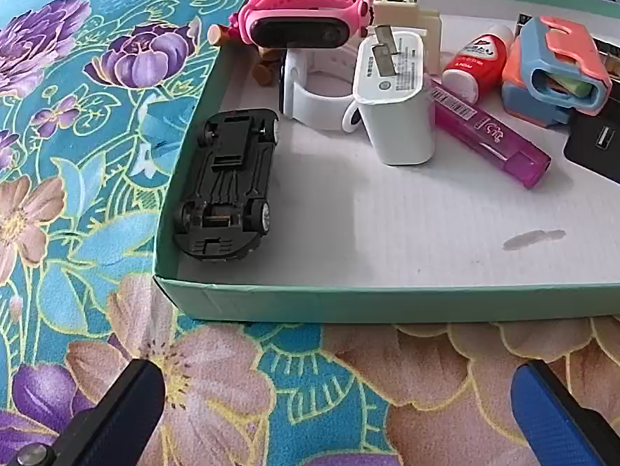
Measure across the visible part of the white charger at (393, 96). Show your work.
Real size ~ 2.9 cm
Opposite edges: (353, 100), (428, 93)
Size in pixels = sqrt((428 - 353)**2 + (100 - 93)**2) = 75 px
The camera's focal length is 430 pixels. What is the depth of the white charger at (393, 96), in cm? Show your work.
Distance from the camera = focal length * real size / size in pixels = 430 * 2.9 / 75 = 16.6 cm
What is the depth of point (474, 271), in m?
0.162
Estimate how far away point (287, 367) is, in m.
0.148
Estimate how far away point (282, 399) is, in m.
0.141
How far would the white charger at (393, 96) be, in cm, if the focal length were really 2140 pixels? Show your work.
Distance from the camera = focal length * real size / size in pixels = 2140 * 2.9 / 75 = 82.7 cm
